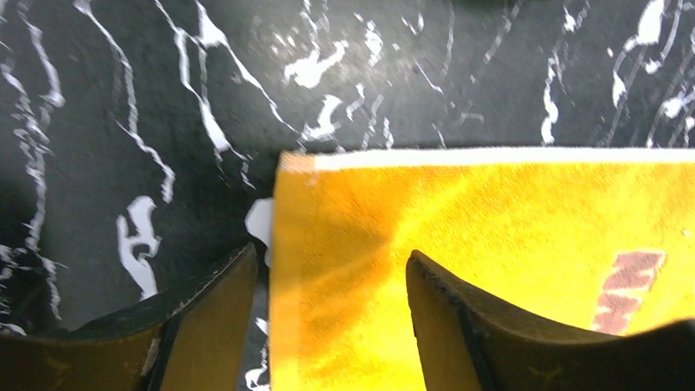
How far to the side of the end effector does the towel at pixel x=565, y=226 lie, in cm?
right: 12.2
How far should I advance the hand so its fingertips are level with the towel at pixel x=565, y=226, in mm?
37
